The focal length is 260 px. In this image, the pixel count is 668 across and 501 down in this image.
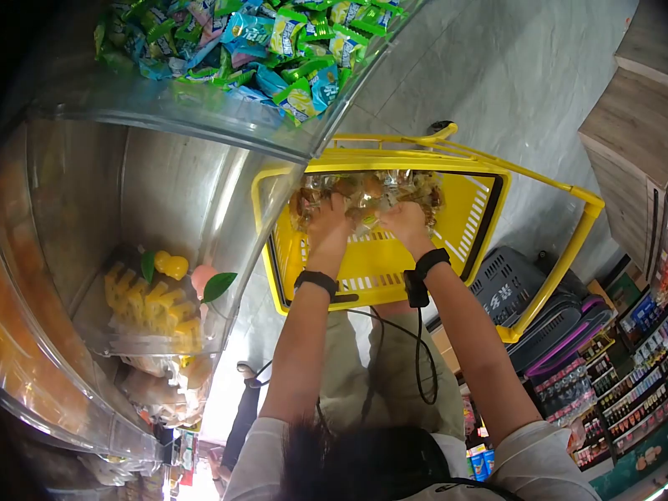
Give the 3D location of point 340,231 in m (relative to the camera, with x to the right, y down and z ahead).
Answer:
(0.011, -0.033, 0.437)

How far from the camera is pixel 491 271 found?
39.57 inches

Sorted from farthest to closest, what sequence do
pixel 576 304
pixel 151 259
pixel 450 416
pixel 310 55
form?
1. pixel 576 304
2. pixel 450 416
3. pixel 151 259
4. pixel 310 55

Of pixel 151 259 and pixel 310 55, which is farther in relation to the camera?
pixel 151 259

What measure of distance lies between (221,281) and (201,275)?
0.04 metres

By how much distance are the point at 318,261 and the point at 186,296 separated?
22.9 cm

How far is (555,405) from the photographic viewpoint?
934mm

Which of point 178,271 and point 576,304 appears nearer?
point 178,271

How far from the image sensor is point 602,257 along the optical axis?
1.08 m

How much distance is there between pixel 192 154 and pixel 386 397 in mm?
493

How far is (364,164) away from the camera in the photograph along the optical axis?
319 mm

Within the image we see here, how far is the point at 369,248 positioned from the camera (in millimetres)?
584

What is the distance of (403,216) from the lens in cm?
44.1

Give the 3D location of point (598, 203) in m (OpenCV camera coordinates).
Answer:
(0.394, -0.076, 0.225)

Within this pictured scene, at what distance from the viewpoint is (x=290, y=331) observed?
0.31m

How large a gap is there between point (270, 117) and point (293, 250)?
378 mm

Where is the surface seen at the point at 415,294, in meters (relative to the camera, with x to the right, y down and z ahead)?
(0.131, 0.071, 0.394)

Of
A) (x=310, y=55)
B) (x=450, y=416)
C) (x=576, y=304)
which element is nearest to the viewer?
(x=310, y=55)

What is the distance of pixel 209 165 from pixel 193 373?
36.6 centimetres

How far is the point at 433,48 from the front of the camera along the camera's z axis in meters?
0.56

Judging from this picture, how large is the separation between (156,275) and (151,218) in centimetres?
8.9

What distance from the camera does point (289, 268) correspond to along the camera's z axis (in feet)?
1.71
